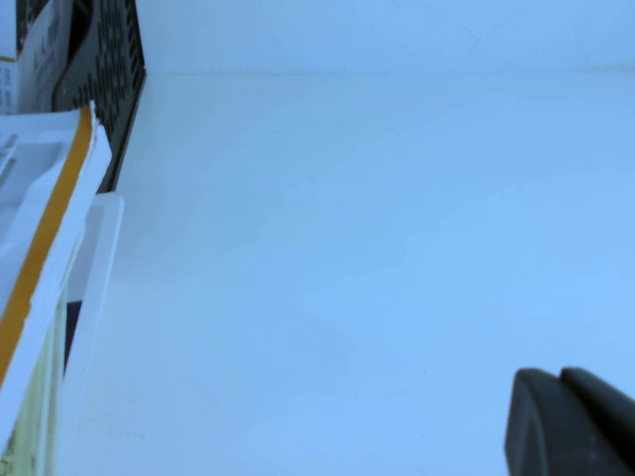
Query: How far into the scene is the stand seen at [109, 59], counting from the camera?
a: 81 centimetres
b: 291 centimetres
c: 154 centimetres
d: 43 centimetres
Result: d
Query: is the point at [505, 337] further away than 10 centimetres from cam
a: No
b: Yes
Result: b
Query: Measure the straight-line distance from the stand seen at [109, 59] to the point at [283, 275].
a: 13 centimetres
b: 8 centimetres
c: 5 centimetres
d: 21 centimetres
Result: d
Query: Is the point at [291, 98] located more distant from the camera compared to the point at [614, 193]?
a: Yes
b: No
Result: a
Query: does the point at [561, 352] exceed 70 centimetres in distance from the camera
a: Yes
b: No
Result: b
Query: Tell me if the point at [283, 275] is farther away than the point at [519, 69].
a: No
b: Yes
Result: a
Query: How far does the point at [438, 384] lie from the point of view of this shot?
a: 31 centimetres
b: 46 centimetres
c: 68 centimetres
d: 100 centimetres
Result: a
